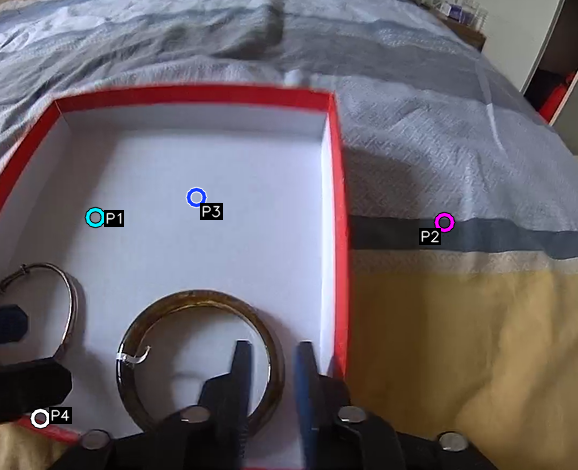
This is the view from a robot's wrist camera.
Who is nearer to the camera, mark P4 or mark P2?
mark P4
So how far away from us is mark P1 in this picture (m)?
0.178 m
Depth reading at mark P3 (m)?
0.191 m
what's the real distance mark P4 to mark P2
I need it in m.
0.253 m
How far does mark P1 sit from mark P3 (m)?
0.065 m
